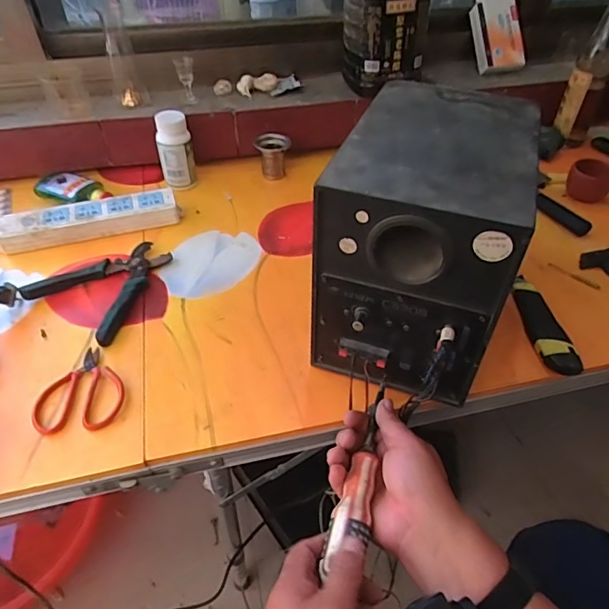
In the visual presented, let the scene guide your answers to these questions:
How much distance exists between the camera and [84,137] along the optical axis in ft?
2.491

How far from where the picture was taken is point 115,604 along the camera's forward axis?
2.745ft

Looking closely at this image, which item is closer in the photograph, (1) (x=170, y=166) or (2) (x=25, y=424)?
(2) (x=25, y=424)

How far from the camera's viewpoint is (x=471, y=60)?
2.868 feet

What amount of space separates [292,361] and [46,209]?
0.421 meters

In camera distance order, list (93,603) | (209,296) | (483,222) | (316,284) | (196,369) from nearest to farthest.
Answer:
1. (483,222)
2. (316,284)
3. (196,369)
4. (209,296)
5. (93,603)

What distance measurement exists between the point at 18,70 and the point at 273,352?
631mm

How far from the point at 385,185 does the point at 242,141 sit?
1.623ft

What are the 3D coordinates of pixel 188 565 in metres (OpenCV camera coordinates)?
(-0.204, 0.462, 0.855)

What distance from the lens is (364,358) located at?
47.4 centimetres

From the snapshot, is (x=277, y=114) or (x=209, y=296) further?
(x=277, y=114)

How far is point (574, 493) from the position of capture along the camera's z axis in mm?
912

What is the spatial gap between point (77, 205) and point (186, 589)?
2.143ft

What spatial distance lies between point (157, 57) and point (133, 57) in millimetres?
35

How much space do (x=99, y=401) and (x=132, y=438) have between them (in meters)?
0.058

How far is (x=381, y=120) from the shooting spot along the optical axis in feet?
1.483

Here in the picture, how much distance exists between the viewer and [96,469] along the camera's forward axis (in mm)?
447

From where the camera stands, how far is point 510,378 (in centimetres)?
50.8

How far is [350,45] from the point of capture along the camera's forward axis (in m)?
0.762

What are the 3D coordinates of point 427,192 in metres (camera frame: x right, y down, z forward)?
(0.094, -0.085, 0.366)

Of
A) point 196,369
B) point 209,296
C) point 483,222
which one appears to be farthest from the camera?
point 209,296

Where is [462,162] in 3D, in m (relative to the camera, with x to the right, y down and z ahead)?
(0.132, -0.118, 0.400)

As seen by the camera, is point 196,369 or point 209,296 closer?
point 196,369
